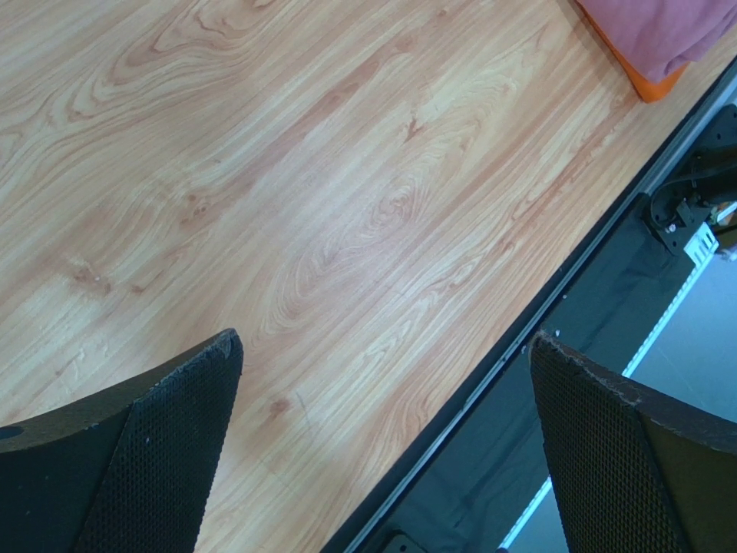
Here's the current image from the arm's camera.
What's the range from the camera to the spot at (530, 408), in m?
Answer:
approximately 0.491 m
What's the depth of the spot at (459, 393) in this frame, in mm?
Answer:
approximately 466 mm
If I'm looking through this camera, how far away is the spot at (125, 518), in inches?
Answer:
approximately 3.4 in
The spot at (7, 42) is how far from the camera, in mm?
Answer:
approximately 337 mm
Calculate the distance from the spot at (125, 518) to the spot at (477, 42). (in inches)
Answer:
approximately 18.8 in
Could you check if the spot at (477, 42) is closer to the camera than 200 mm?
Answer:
no
